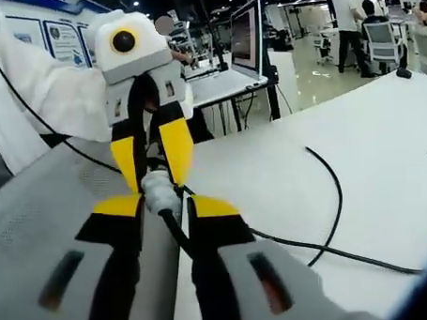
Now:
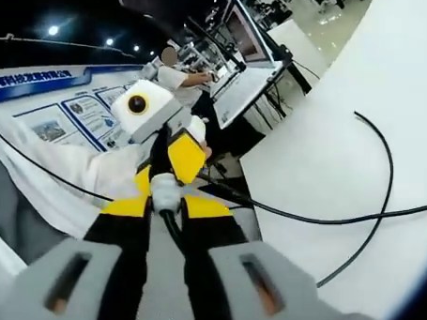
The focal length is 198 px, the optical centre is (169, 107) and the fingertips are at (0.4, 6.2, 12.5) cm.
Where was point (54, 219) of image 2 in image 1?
out of view
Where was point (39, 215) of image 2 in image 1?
out of view
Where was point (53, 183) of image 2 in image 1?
[2, 86]
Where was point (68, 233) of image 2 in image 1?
out of view
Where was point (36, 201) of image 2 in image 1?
out of view
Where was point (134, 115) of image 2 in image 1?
[115, 53]
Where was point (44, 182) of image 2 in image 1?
out of view
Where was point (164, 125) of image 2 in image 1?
[145, 73]
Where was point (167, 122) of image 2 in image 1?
[149, 71]
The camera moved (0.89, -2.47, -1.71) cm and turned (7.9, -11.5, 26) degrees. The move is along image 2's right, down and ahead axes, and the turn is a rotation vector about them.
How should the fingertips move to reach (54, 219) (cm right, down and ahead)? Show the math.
In image 1: out of view, so can't triangulate
Estimated depth ≈ 22.1 cm
Right of the camera ≈ -16.9 cm
Down from the camera ≈ 16.6 cm
Offset = (right, down, depth) − fingertips = (-16.9, 16.6, 22.1) − (0.4, 6.2, 12.5) = (-17.3, 10.4, 9.6) cm
Between the fingers? no
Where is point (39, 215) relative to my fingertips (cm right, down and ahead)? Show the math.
In image 1: out of view, so can't triangulate
Estimated depth ≈ 20.8 cm
Right of the camera ≈ -18.7 cm
Down from the camera ≈ 15.7 cm
Offset = (right, down, depth) − fingertips = (-18.7, 15.7, 20.8) − (0.4, 6.2, 12.5) = (-19.1, 9.5, 8.3) cm
Between the fingers? no
